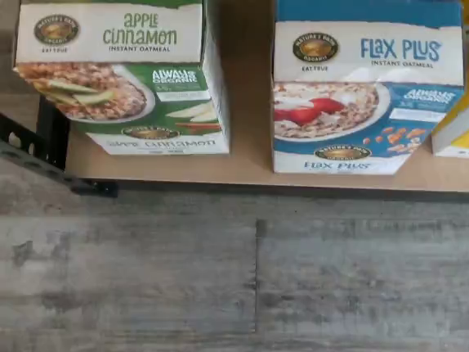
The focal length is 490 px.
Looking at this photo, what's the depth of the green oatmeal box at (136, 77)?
33.2 cm
